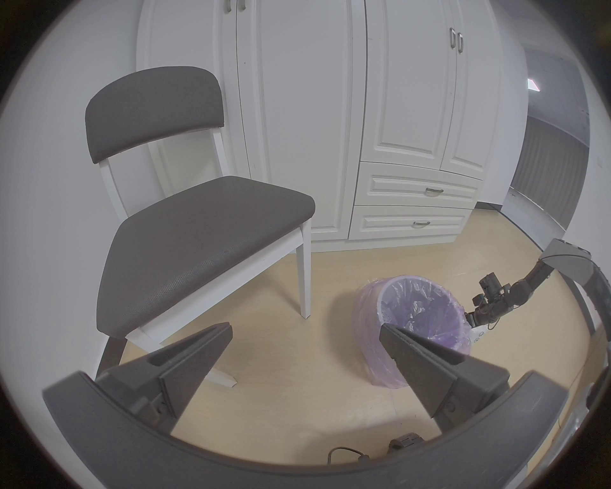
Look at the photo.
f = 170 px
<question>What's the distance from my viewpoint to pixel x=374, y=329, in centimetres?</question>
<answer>31.4</answer>
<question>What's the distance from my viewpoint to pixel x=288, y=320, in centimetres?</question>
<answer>55.9</answer>
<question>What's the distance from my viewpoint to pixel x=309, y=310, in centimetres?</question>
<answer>53.6</answer>
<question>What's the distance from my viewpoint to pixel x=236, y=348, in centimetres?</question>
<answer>47.3</answer>
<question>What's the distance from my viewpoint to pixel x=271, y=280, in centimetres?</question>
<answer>70.2</answer>
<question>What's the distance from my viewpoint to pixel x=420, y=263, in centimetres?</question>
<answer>75.6</answer>
